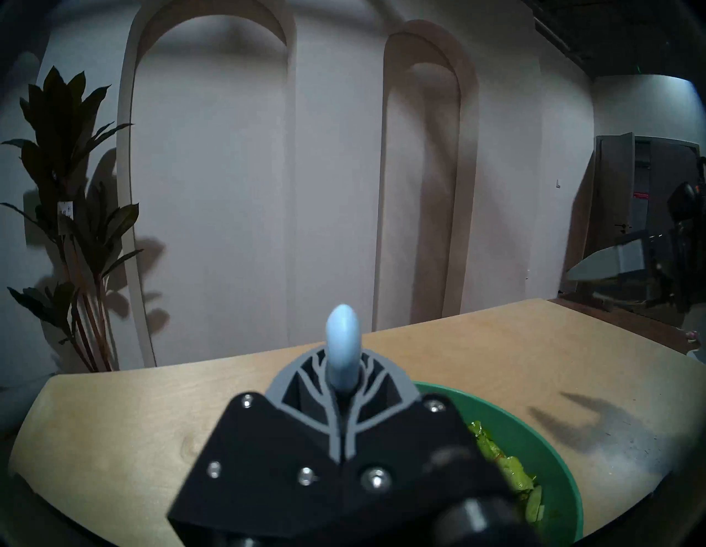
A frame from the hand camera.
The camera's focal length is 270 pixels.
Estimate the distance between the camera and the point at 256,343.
I'd say 1618 millimeters.
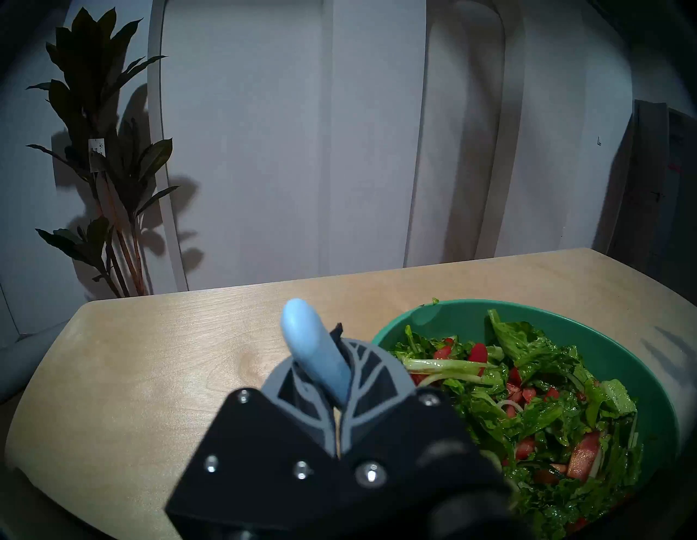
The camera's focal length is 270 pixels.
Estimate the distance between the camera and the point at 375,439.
I'd say 62 millimeters.
